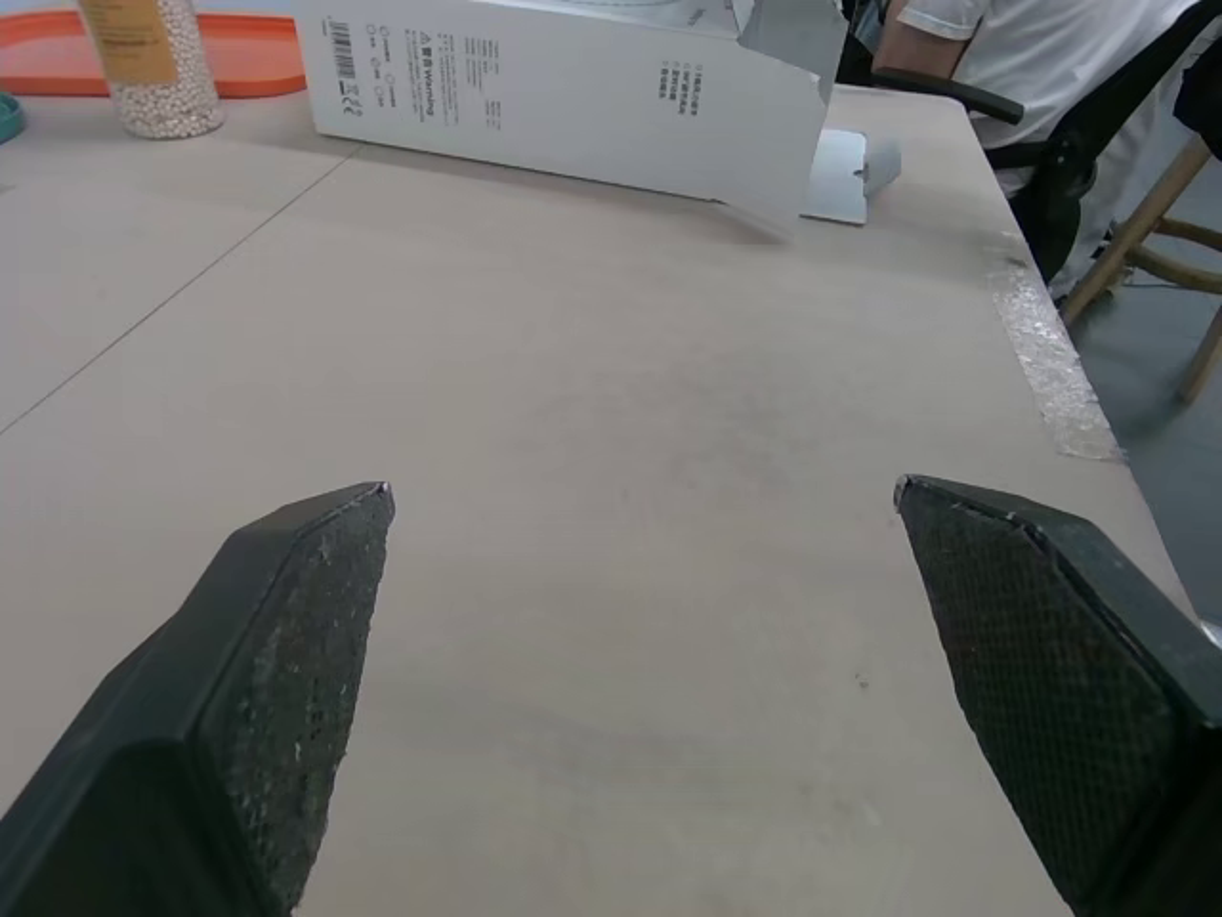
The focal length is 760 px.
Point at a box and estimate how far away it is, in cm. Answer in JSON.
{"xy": [684, 96], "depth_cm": 42.3}
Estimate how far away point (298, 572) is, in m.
0.071
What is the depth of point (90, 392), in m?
0.283
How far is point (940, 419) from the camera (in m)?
0.306
